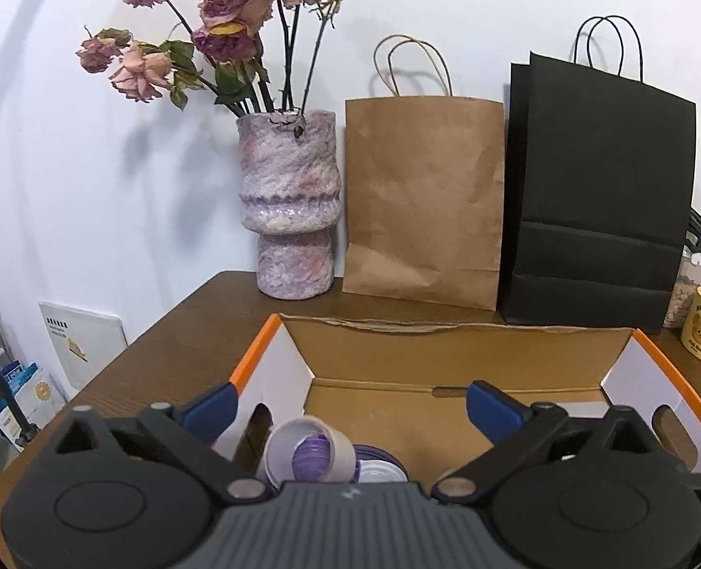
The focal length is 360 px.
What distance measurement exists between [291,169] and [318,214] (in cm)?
6.7

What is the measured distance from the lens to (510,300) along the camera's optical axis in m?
0.417

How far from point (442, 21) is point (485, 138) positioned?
192 millimetres

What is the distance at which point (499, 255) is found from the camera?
438mm

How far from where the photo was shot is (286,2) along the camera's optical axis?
27.4cm

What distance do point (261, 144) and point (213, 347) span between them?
24.1 cm

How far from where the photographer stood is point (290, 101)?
1.227 feet

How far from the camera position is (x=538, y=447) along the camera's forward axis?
71 millimetres

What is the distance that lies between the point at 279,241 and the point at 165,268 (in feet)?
1.146

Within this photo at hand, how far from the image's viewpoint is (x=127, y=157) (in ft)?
1.904

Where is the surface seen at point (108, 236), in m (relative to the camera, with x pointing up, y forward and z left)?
(0.111, 0.662, 0.537)

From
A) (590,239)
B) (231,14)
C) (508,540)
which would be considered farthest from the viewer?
(590,239)

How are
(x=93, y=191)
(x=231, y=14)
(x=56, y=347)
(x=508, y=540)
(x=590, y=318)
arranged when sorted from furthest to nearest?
(x=56, y=347) > (x=93, y=191) > (x=590, y=318) > (x=231, y=14) > (x=508, y=540)

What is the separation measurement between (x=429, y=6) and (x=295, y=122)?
0.894ft

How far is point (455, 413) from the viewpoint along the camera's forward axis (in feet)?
0.930

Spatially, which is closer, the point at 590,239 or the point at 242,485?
the point at 242,485

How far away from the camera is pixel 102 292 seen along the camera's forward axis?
732mm

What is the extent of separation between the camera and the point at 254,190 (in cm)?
41.8

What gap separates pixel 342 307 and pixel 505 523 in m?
0.425

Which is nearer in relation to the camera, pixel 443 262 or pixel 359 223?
pixel 443 262

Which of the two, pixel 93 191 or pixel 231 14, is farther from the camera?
pixel 93 191

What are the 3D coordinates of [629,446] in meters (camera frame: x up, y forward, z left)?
(-0.045, 0.071, -0.079)

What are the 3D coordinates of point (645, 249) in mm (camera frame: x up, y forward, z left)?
(49, 347, -381)
